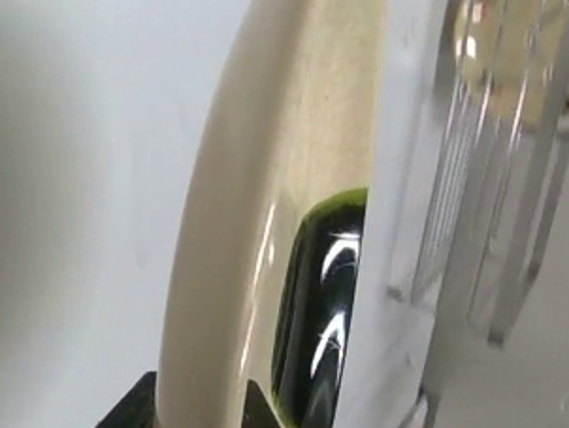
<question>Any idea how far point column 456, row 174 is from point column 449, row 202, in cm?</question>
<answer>3.5 cm.</answer>
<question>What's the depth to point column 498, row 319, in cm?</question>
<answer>64.9 cm.</answer>
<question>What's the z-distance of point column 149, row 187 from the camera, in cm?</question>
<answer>30.0 cm.</answer>
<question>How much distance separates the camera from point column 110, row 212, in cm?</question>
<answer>27.8 cm.</answer>
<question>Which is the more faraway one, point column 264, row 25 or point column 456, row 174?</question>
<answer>Point column 456, row 174.</answer>
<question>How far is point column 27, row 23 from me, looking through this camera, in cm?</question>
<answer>22.1 cm.</answer>
